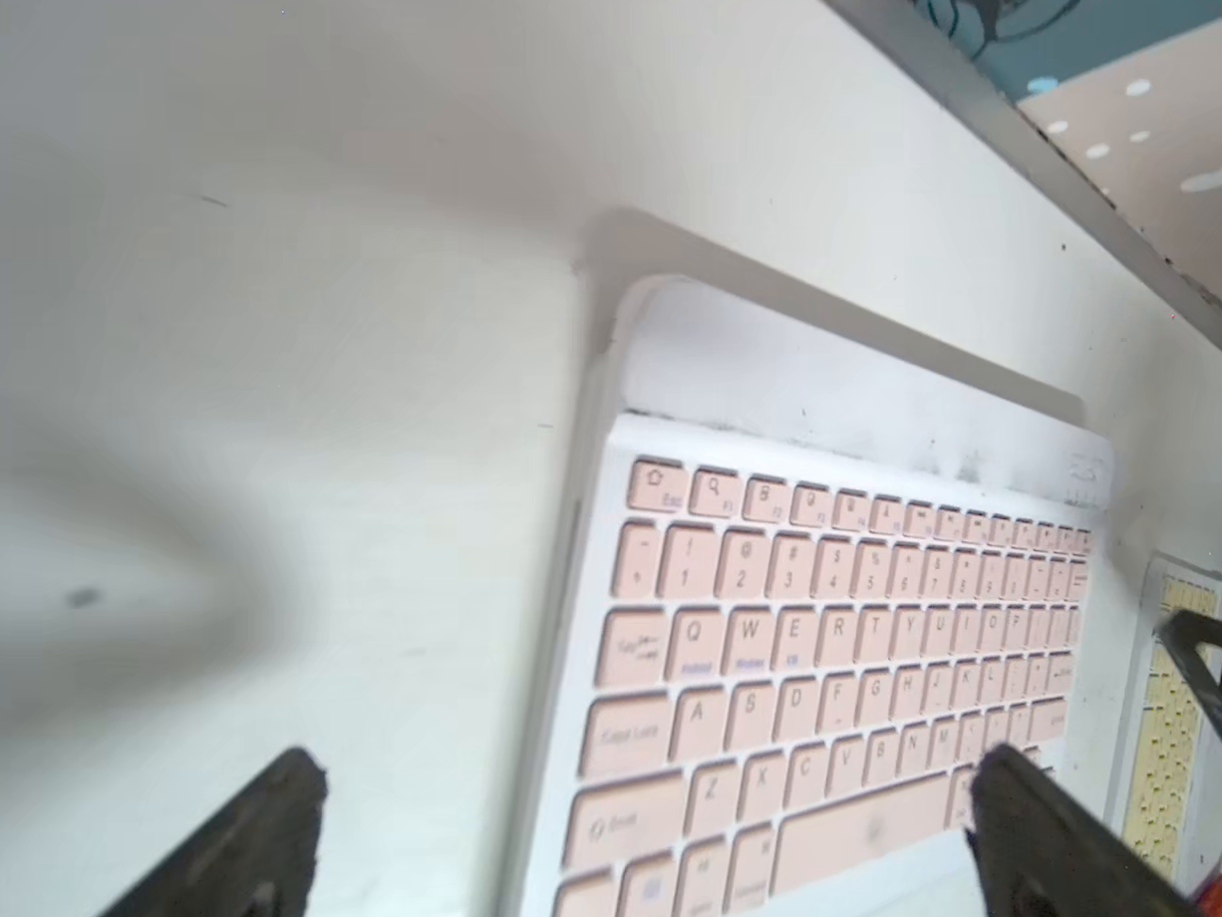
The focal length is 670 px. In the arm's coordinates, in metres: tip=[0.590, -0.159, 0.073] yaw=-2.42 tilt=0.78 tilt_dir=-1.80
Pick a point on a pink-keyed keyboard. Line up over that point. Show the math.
Pink-keyed keyboard: at (838, 636)
Spot straight below the gripper: (503, 667)
Error right in the image ~ 0.091 m
Error up in the image ~ -0.013 m, after correcting for the viewing angle (in raw pixels, the point is above the landing spot)
Image right, in the arm's axes = (cos(yaw), sin(yaw)) = (cos(-2.42), sin(-2.42)) = (-0.751, -0.661)
Image up, in the arm's axes = (-sin(yaw), cos(yaw)) = (0.661, -0.751)
Move = error right * image right + error up * image up = 0.091 * (-0.751, -0.661) + (-0.013) * (0.661, -0.751) = (-0.077, -0.050) m
New position = tip + move = (0.590, -0.159) + (-0.077, -0.050) = (0.513, -0.209) m
Length of the move = sqrt((-0.077)**2 + (-0.050)**2) = 0.092 m
Lined up before moving (within 0.02 m)? 0.092 >= 0.02, so no
